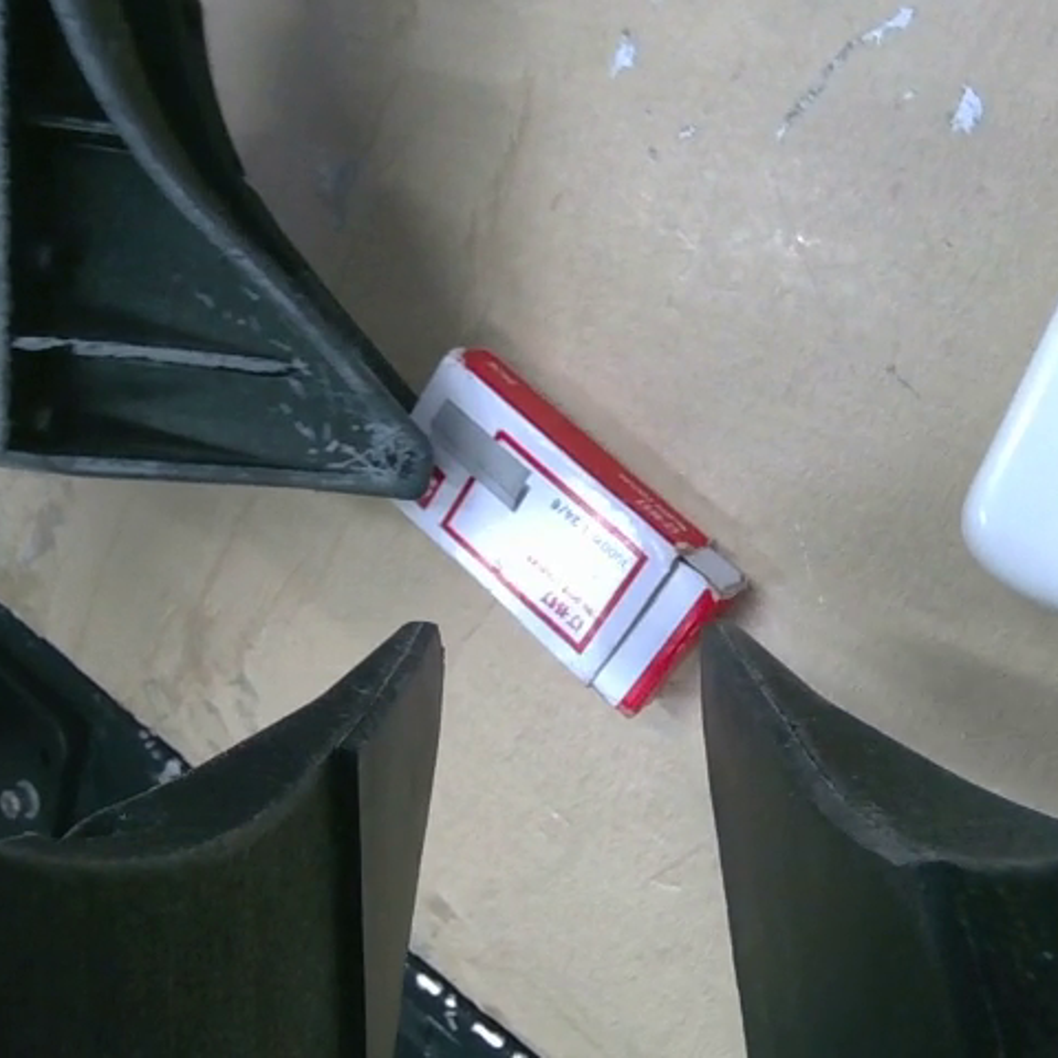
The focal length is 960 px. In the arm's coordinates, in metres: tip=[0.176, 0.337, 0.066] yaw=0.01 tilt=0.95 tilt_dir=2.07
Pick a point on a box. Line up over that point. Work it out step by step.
Box: pixel (585, 552)
Where the gripper would land: (693, 605)
Error right in the picture ≈ -0.023 m
Error up in the picture ≈ 0.009 m
Picture right, in the arm's axes = (cos(yaw), sin(yaw)) = (cos(0.01), sin(0.01)) = (1.000, 0.010)
Picture up, in the arm's axes = (-sin(yaw), cos(yaw)) = (-0.010, 1.000)
Move = error right · picture right + error up · picture up = -0.023 · (1.000, 0.010) + 0.009 · (-0.010, 1.000) = (-0.023, 0.009) m
New position = tip + move = (0.176, 0.337) + (-0.023, 0.009) = (0.153, 0.346) m
Length of the move = √((-0.023)² + 0.009²) = 0.025 m
Lined up to begin with (within 0.02 m)? 0.025 ≥ 0.02, so no
